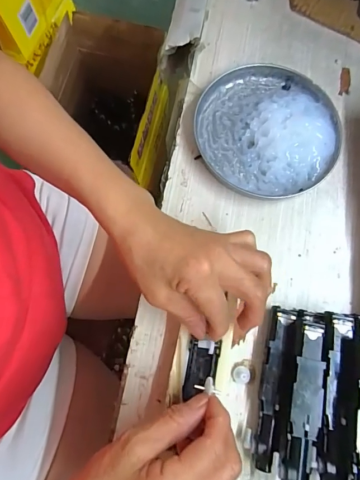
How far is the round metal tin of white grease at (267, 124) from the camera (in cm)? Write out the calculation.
Edges: (192, 130), (341, 130)
Real span ≈ 15.1 cm
Span in pixels = 341 − 192 = 149 px
Focal length ≈ 350 px
Depth = focal length × real span ÷ span in pixels = 350 × 15.1 ÷ 149 = 35.5 cm
